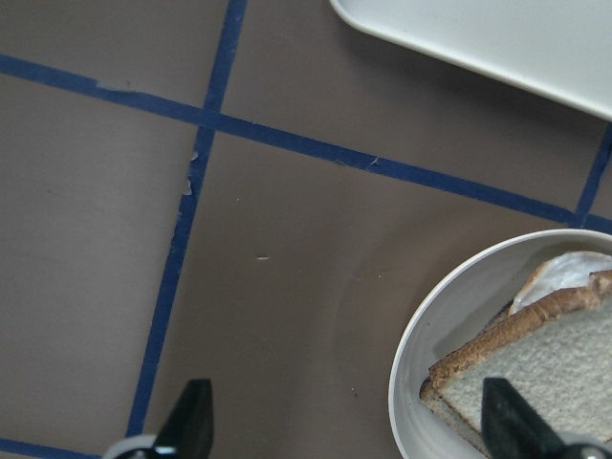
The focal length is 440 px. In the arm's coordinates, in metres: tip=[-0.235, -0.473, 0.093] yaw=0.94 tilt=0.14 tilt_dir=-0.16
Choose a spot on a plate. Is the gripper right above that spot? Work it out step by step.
Plate: pixel (469, 296)
Going straight down, the gripper lands at: (317, 284)
Gap right in the picture ≈ 0.093 m
Gap up in the picture ≈ -0.010 m
Picture right, in the arm's axes = (cos(yaw), sin(yaw)) = (cos(0.94), sin(0.94)) = (0.590, 0.808)
Picture up, in the arm's axes = (-sin(yaw), cos(yaw)) = (-0.808, 0.590)
Move = gap right × picture right + gap up × picture up = 0.093 × (0.590, 0.808) + (-0.010) × (-0.808, 0.590) = (0.063, 0.069) m
New position = tip + move = (-0.235, -0.473) + (0.063, 0.069) = (-0.172, -0.404) m
Distance to move = √(0.063² + 0.069²) = 0.093 m
Lined up (within 0.02 m)? 0.093 ≥ 0.02, so no
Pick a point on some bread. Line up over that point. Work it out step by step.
Bread: pixel (551, 348)
Going straight down, the gripper lands at: (317, 284)
Gap right in the picture ≈ 0.132 m
Gap up in the picture ≈ -0.033 m
Picture right, in the arm's axes = (cos(yaw), sin(yaw)) = (cos(0.94), sin(0.94)) = (0.590, 0.808)
Picture up, in the arm's axes = (-sin(yaw), cos(yaw)) = (-0.808, 0.590)
Move = gap right × picture right + gap up × picture up = 0.132 × (0.590, 0.808) + (-0.033) × (-0.808, 0.590) = (0.105, 0.087) m
New position = tip + move = (-0.235, -0.473) + (0.105, 0.087) = (-0.130, -0.386) m
Distance to move = √(0.105² + 0.087²) = 0.136 m
Lined up already (within 0.02 m)? 0.136 ≥ 0.02, so no
